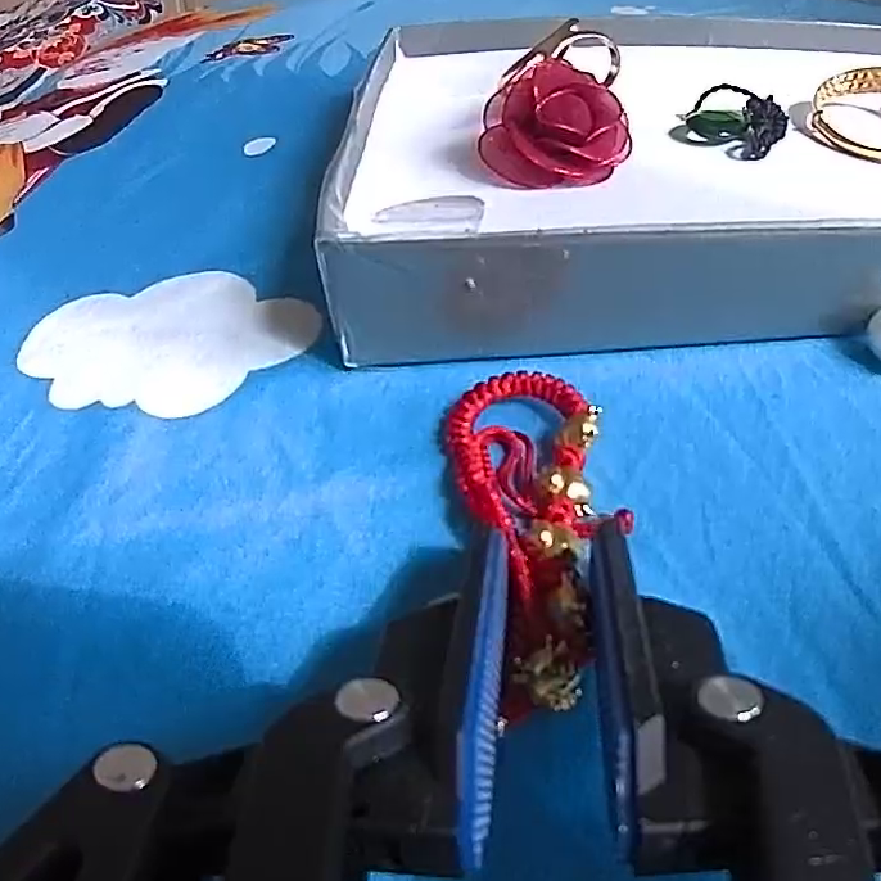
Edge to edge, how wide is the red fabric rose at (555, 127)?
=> ~4.2cm
